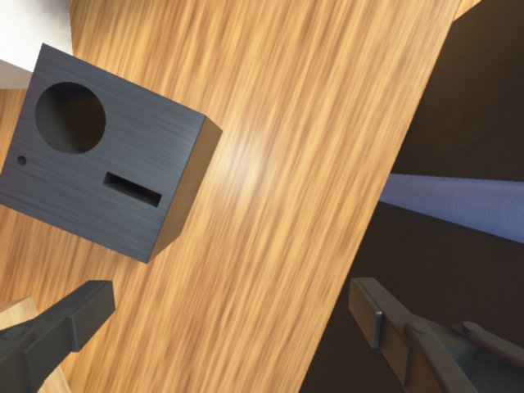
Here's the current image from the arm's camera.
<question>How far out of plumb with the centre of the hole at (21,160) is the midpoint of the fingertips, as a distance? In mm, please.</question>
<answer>140</answer>
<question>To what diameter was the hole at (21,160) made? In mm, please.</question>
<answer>6</answer>
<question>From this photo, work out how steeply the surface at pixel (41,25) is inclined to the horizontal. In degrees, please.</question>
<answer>90</answer>
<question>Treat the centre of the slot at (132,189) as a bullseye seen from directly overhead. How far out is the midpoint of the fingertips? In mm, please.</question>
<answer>76</answer>
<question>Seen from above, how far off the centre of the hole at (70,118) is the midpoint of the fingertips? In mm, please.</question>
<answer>126</answer>
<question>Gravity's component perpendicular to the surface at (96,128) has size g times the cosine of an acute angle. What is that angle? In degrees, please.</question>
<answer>90</answer>
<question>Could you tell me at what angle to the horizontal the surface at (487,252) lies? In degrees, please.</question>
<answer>90</answer>
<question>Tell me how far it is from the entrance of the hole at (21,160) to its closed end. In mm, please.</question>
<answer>4</answer>
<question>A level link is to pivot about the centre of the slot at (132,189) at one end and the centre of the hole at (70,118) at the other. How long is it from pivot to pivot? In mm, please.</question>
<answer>53</answer>
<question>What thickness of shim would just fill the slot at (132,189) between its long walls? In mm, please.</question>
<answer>9</answer>
